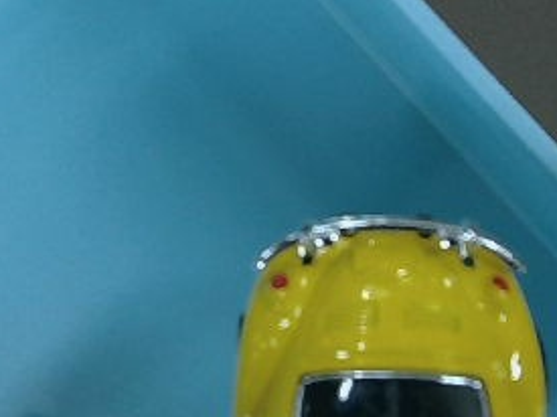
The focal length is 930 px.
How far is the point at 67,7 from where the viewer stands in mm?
279

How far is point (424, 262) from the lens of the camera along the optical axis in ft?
0.457

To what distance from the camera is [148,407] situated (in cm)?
28.8

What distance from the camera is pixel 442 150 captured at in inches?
10.76

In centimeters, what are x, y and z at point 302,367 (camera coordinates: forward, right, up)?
(13.3, 0.3, -2.2)

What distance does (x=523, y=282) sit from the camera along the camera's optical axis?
0.273m

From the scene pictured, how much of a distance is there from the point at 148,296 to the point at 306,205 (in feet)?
0.180

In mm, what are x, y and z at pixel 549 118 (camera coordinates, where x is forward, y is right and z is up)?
(273, 80, 27)

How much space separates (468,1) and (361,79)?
0.040 meters

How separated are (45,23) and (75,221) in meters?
0.061

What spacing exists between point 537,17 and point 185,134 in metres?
0.111

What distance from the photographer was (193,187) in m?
0.281

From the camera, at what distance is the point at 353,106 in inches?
10.85

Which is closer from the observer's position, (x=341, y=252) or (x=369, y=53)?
(x=341, y=252)

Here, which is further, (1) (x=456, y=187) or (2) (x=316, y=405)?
(1) (x=456, y=187)

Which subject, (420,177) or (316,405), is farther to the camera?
(420,177)

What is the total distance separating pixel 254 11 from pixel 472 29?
0.066 m

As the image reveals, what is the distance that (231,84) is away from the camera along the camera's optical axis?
278 millimetres

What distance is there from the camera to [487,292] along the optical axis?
0.139 m

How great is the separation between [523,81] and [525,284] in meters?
0.059

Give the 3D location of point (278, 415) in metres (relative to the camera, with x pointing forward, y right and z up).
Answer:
(0.133, 0.000, -0.029)
